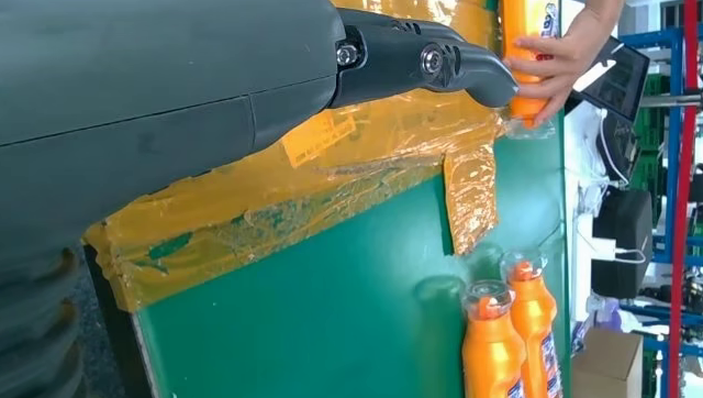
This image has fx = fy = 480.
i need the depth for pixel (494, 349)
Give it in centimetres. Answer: approximately 51.1 cm
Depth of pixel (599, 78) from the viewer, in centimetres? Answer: approximately 81.7 cm
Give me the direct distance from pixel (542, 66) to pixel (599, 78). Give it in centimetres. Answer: approximately 36.3 cm
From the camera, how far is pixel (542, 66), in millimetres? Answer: approximately 537 mm
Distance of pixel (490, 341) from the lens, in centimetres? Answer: approximately 51.1 cm
